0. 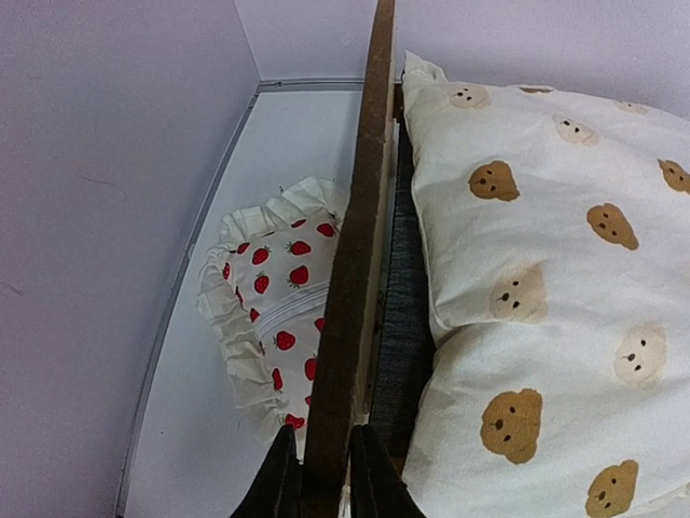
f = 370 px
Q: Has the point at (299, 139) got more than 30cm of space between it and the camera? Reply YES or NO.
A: YES
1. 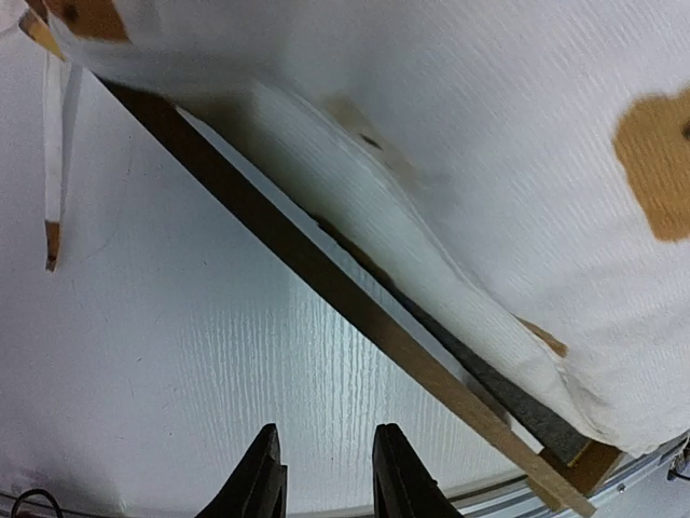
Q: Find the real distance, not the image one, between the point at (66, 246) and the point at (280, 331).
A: Roughly 14.6cm.
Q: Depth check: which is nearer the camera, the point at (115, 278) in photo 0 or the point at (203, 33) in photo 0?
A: Pretty sure it's the point at (115, 278) in photo 0.
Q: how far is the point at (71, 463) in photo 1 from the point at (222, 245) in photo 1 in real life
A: Approximately 21.5cm.
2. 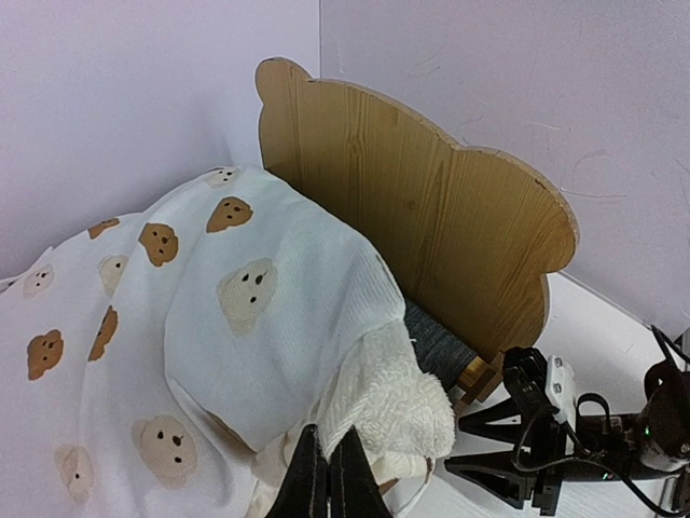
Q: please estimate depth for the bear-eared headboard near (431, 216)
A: That's 29.7cm.
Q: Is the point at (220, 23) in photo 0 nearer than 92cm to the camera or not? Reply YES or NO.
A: YES
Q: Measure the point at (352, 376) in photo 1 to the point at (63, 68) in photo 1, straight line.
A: Best guess: 27.6cm.
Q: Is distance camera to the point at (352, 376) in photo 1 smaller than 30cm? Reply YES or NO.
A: YES
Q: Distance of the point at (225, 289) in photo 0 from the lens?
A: Depth: 39.5cm.
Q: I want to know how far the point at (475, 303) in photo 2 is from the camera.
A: Somewhere near 29.6cm.
